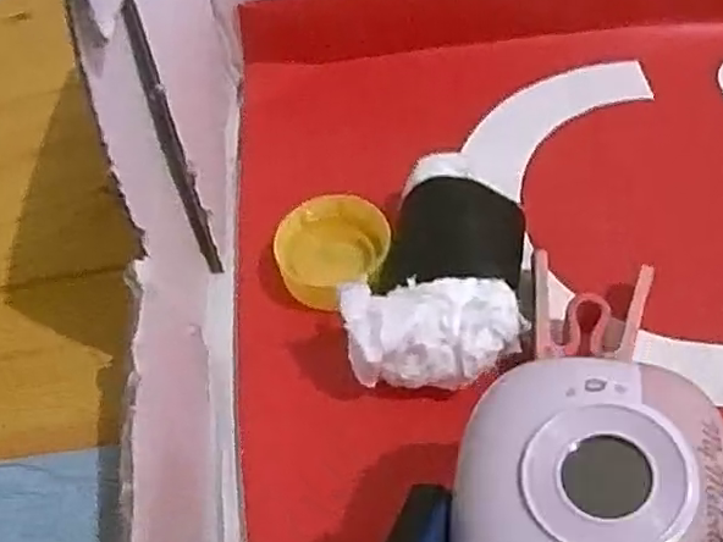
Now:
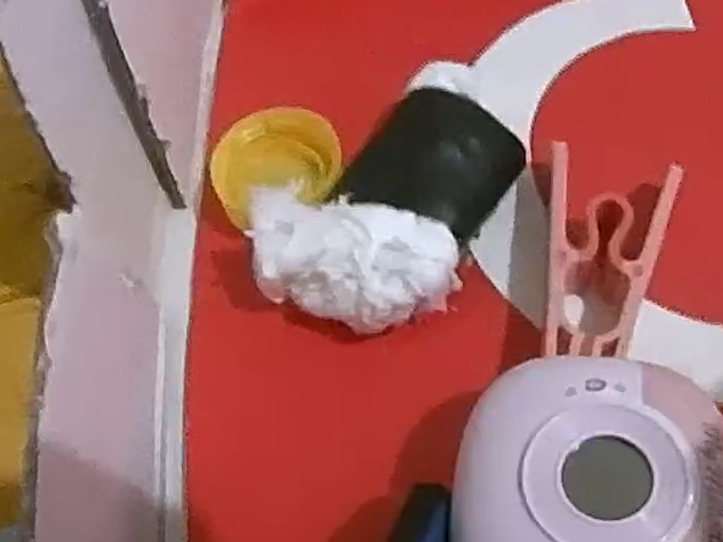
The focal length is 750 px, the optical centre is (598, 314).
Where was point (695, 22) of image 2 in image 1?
[654, 92]
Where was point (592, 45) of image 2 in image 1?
[566, 119]
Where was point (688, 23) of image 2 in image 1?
[648, 93]
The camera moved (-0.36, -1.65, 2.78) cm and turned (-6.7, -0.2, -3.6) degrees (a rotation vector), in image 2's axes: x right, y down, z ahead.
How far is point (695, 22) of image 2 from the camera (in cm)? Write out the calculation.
In image 1: (654, 92)
Lens distortion: too large to triangulate
Estimated depth ≈ 20.4 cm
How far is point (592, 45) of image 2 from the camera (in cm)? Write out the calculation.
In image 1: (566, 119)
Lens distortion: too large to triangulate
Estimated depth ≈ 19.3 cm
